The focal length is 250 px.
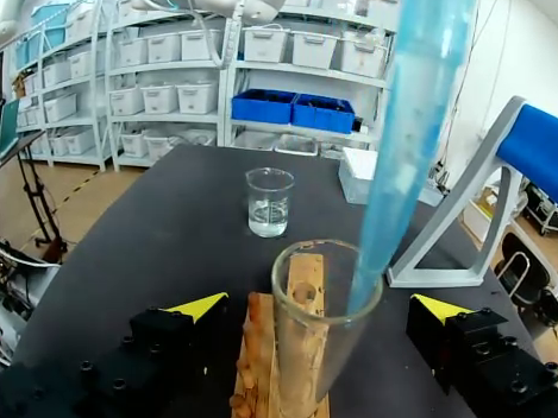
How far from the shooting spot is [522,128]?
14.2 cm

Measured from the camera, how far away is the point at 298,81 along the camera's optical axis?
78.23 inches

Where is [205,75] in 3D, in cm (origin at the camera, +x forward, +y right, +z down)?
(189.6, -68.1, -114.1)

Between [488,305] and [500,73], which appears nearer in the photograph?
[488,305]

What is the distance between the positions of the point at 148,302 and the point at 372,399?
26.1 centimetres

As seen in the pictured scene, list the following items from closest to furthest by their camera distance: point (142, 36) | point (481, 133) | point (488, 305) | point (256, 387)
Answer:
point (256, 387), point (488, 305), point (142, 36), point (481, 133)

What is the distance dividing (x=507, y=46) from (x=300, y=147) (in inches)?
98.47

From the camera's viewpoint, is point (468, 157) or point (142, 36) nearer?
point (142, 36)

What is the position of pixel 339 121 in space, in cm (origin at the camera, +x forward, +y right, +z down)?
(156.3, 38.9, -58.4)

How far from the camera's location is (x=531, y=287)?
63.2 cm

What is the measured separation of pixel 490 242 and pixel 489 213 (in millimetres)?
1889

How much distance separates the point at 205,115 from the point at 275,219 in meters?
1.636

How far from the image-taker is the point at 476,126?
1.906 m

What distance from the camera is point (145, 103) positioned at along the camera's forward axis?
1719 millimetres

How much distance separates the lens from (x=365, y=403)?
0.170 metres

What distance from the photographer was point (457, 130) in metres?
1.974

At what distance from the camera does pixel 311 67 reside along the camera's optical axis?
141.0 cm

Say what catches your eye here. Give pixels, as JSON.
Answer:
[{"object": "test tube", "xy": [307, 353]}, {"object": "beaker", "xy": [270, 201]}]
